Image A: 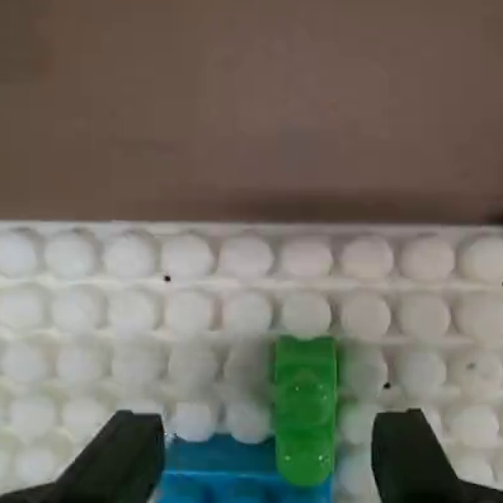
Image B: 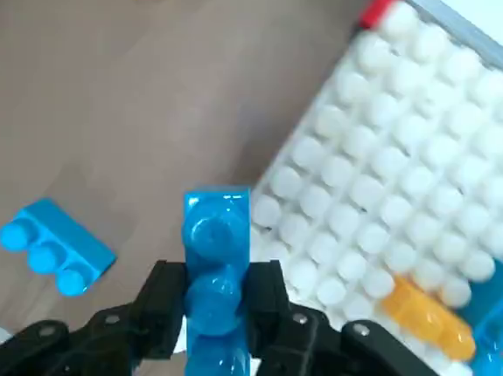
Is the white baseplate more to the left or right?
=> Right.
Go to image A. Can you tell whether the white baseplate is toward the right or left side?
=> Left.
